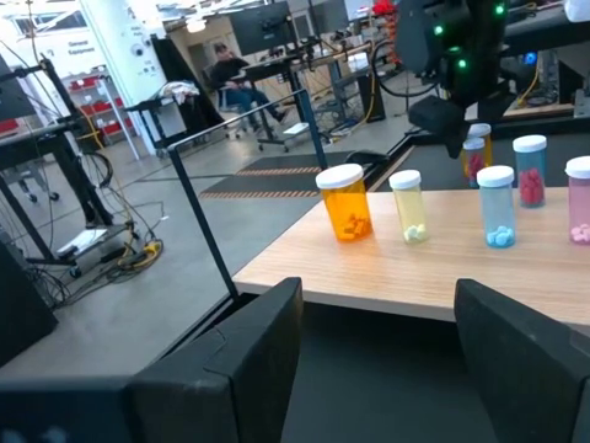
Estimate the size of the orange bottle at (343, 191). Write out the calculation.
True span ≈ 7.6 cm
Endpoints: (337, 165), (356, 240)
Apparent span = sqrt((356 - 337)^2 + (240 - 165)^2) = 77 px
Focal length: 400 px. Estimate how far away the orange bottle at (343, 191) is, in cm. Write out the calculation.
Distance from the camera = focal length * true span / apparent span = 400 * 7.6 / 77 = 39.5 cm
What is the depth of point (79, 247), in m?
2.370
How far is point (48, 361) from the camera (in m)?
1.613
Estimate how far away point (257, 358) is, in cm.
7.0
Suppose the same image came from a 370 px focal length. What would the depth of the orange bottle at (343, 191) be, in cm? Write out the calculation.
Distance from the camera = focal length * true span / apparent span = 370 * 7.6 / 77 = 36.5 cm
